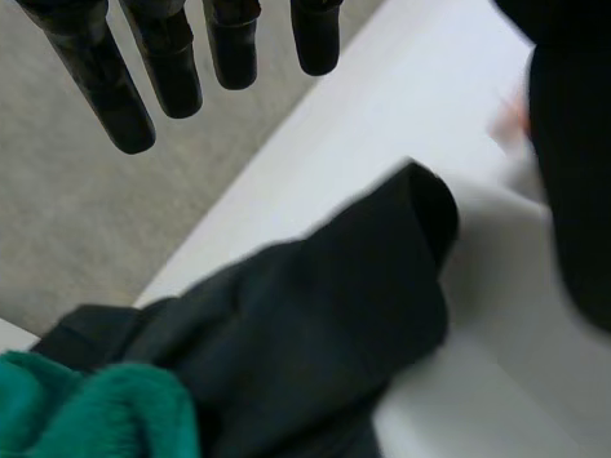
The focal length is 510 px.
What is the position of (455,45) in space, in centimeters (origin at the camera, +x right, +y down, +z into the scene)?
(9.8, -11.9, 33.3)

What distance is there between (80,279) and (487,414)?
1.777 feet

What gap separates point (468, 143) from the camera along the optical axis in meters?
0.248

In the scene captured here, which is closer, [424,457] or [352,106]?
[424,457]

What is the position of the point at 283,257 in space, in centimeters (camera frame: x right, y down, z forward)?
(-0.9, 1.2, 20.3)

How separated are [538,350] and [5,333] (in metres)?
0.577

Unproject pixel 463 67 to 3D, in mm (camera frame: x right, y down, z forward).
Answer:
(94, -96, 304)

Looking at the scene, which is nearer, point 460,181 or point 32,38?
point 460,181

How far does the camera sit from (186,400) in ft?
0.596

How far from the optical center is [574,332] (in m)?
0.142

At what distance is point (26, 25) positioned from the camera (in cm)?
50.2

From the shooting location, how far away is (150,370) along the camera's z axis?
19.5cm

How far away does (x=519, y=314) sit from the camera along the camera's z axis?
0.161m

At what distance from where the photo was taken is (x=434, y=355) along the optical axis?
0.178 meters

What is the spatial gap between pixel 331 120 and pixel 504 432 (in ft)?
1.124

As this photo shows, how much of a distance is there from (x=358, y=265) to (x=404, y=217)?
0.073 feet

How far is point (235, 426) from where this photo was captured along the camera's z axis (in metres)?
0.177

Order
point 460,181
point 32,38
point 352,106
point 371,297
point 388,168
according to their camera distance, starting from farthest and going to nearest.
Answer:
point 32,38 → point 352,106 → point 388,168 → point 460,181 → point 371,297

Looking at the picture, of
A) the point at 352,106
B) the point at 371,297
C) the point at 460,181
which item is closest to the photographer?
the point at 371,297

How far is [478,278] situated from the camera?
7.29 inches

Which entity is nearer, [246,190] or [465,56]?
[465,56]

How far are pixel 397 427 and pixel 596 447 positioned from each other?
0.067 meters

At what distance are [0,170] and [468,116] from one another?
0.479 meters
